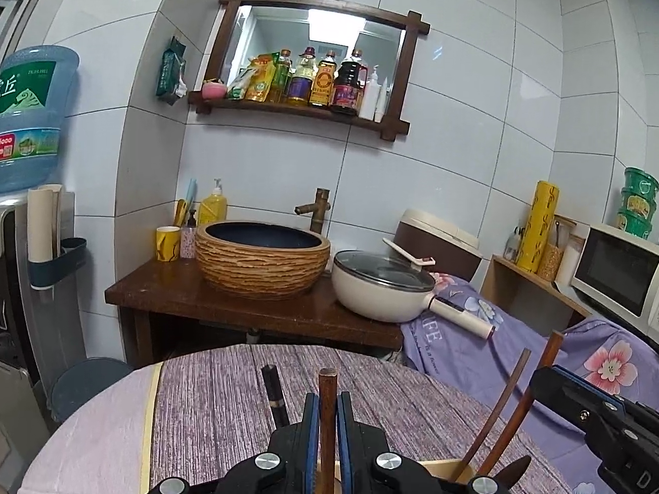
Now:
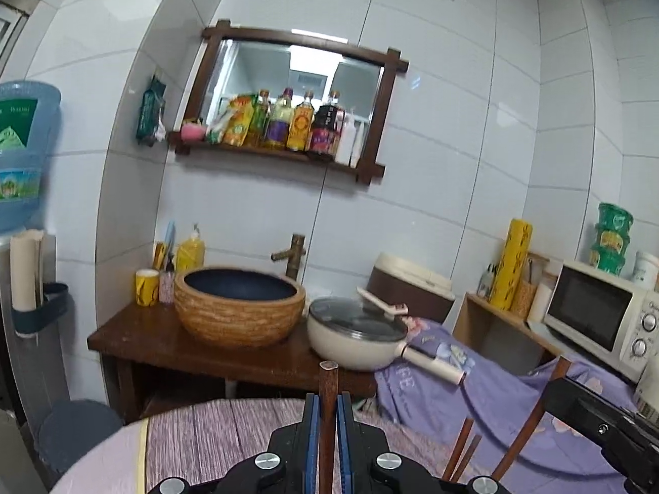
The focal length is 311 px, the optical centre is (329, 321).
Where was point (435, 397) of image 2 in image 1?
[463, 352]
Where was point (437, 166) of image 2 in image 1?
[462, 126]
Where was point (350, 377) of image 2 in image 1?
[376, 327]
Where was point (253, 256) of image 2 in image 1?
[277, 211]
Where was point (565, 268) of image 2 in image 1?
[593, 231]
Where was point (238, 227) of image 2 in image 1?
[261, 183]
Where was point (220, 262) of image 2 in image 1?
[243, 217]
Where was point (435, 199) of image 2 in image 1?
[461, 158]
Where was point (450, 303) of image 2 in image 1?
[477, 259]
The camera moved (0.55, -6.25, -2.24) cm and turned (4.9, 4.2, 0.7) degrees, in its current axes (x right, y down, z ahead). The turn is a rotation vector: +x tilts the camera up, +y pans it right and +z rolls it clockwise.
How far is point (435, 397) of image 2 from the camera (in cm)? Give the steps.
Same point in image 1: (463, 352)
Lens distortion: too large to triangulate
Estimated depth ≈ 77.2 cm
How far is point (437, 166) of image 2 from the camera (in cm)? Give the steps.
Same point in image 1: (462, 126)
Lens distortion: too large to triangulate
Estimated depth ≈ 104.9 cm
